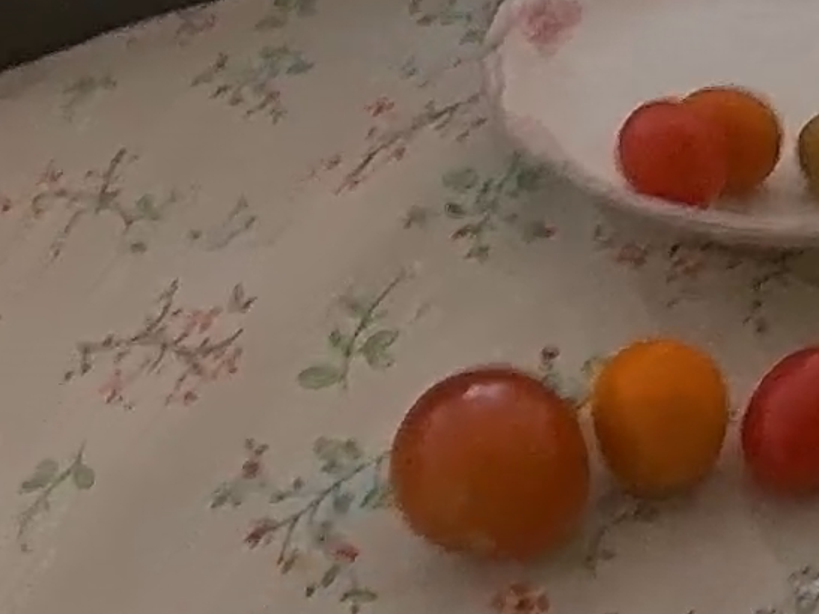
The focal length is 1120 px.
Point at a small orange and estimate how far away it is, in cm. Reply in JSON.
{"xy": [658, 408], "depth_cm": 24.2}
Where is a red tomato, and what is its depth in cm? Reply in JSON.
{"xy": [816, 414], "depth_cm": 24.0}
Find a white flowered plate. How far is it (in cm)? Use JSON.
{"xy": [774, 2], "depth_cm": 37.3}
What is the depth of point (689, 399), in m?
0.243
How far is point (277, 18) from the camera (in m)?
0.424
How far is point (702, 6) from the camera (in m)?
0.374
